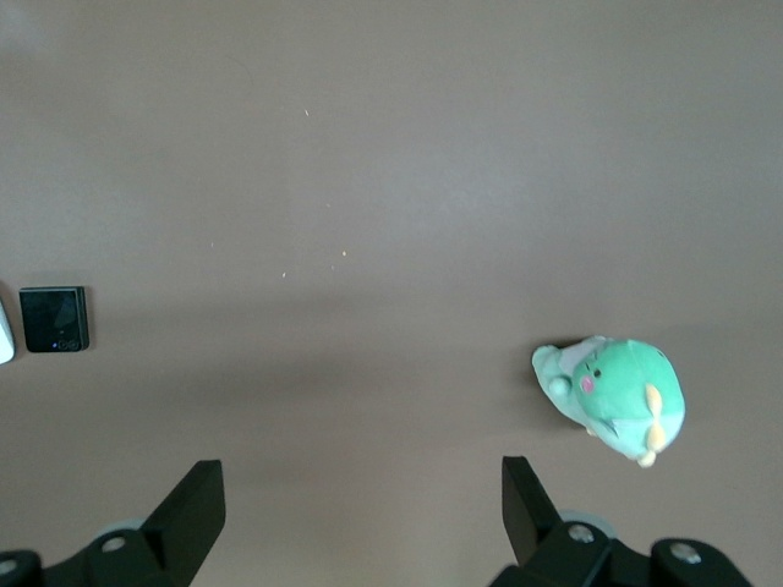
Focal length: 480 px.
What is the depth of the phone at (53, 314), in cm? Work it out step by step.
Actual size ≈ 8.3 cm
Endpoints: (52, 287), (56, 352)
Size in the image = √((56 - 52)² + (352 - 287)²) = 65 px
Distance = focal length · actual size / size in the image = 480 · 8.3 / 65 = 61.3 cm
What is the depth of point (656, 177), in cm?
60.1
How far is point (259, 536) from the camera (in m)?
0.650
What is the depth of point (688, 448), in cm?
64.8
